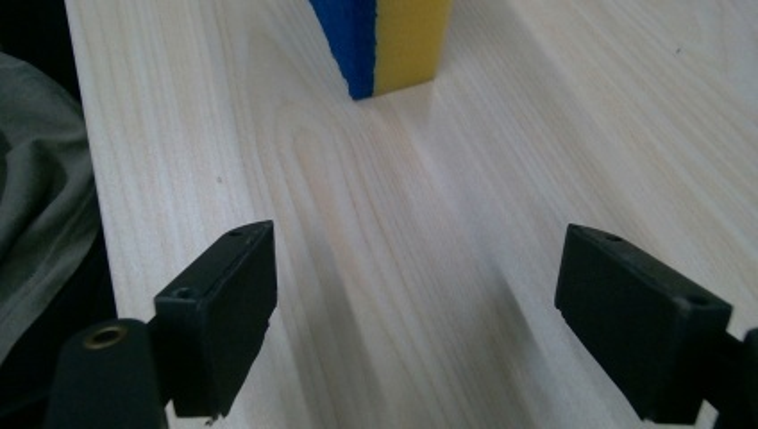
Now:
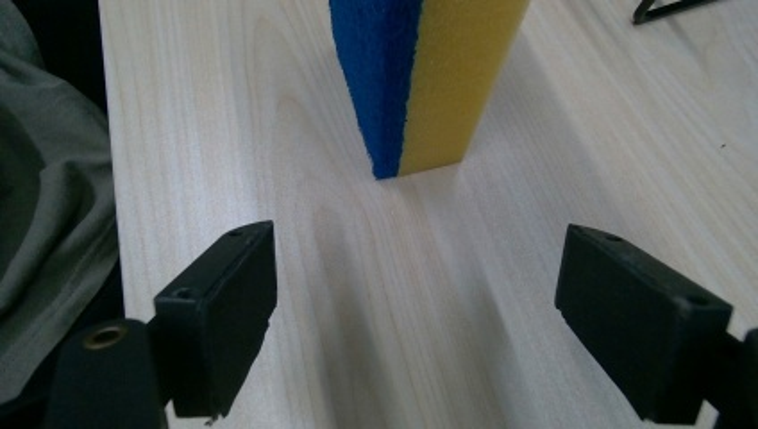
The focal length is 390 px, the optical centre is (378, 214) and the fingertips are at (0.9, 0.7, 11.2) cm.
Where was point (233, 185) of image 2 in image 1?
[210, 116]
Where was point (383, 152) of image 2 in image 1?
[357, 74]
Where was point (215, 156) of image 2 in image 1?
[189, 91]
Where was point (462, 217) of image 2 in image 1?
[441, 131]
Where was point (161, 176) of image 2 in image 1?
[136, 114]
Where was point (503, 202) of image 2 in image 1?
[481, 118]
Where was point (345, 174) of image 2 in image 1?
[322, 97]
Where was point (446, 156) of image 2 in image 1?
[418, 74]
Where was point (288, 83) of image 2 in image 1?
[258, 20]
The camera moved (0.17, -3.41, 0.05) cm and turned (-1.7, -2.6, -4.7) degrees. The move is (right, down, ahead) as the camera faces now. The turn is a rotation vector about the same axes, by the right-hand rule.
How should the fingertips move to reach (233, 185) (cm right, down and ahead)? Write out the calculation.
Match in image 1: (210, 116)
Lens distortion: small
With the camera's turn undone = (210, 116) rotated by (1.7, 2.6, 4.7) degrees = (238, 93)
Shift in y = 93 − 185 = -92 px
Pixels from centre = 93 − 214 = -121 px
Depth = (focal length × move down − pixels from centre × move ahead) / shift = (390 × (-3.41) − (-121) × 0.05) / (-92) = (-1329.9 − (-6.05)) / (-92) = -1323.85 / (-92) = 14.4 cm
Right of the camera = (x − centre x) × depth / focal length = (233 − 378) × 14.4 / 390 = -5.4 cm
Down from the camera = (y − centre y) × depth / focal length = (185 − 214) × 14.4 / 390 = -1.1 cm
From the fingertips = (right, down, depth) − fingertips = (-5.4, -1.1, 14.4) − (0.9, 0.7, 11.2) = (-6.3, -1.8, 3.2) cm
Would the fingertips close on that exact spot? no
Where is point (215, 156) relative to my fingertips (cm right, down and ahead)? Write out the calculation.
Match in image 1: (189, 91)
Lens distortion: small
With the camera's turn undone = (189, 91) rotated by (1.7, 2.6, 4.7) degrees = (220, 67)
Shift in y = 67 − 156 = -89 px
Pixels from centre = 67 − 214 = -147 px
Depth = (focal length × move down − pixels from centre × move ahead) / shift = (390 × (-3.41) − (-147) × 0.05) / (-89) = (-1329.9 − (-7.35)) / (-89) = -1322.55 / (-89) = 14.9 cm
Right of the camera = (x − centre x) × depth / focal length = (215 − 378) × 14.9 / 390 = -6.2 cm
Down from the camera = (y − centre y) × depth / focal length = (156 − 214) × 14.9 / 390 = -2.2 cm
From the fingertips = (right, down, depth) − fingertips = (-6.2, -2.2, 14.9) − (0.9, 0.7, 11.2) = (-7.1, -2.9, 3.7) cm
Would the fingertips close on that exact spot? no
